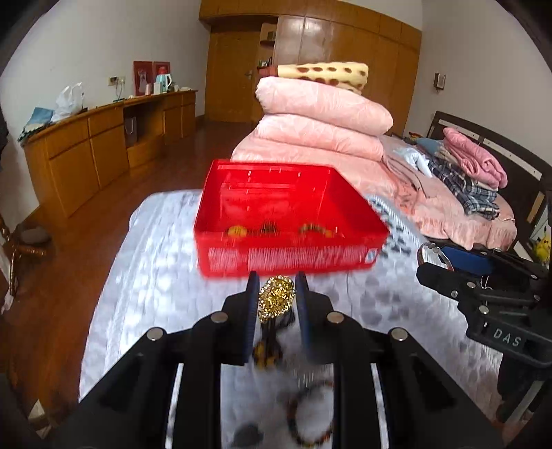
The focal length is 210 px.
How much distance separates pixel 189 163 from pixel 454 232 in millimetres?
2035

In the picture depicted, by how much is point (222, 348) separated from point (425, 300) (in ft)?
1.022

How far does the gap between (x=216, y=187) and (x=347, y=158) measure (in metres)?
0.723

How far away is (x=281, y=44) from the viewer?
234.8 centimetres

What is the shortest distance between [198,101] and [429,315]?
13.604 ft

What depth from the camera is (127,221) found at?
101.8cm

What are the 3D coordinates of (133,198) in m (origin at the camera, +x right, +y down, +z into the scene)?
(-0.982, -0.198, 1.201)

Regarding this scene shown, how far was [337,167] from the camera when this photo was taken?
0.815m

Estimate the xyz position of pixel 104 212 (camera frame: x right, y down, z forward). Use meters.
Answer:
(-1.114, -0.091, 1.028)

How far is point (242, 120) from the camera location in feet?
11.722

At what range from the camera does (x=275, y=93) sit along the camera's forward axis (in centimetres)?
80.2

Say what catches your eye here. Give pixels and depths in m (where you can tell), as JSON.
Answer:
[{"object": "beaded bracelet", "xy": [310, 417]}, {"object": "red plastic box", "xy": [289, 251], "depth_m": 0.238}, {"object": "gold filigree ornament", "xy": [276, 297], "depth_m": 0.115}, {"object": "wooden cabinet", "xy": [103, 145], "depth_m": 1.071}]

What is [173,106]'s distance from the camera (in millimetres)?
1872

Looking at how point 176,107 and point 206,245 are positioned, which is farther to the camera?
point 176,107

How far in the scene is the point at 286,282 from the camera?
125 millimetres

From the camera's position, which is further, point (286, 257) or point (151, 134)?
point (151, 134)

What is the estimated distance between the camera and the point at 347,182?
371 millimetres

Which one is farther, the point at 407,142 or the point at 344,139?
the point at 407,142
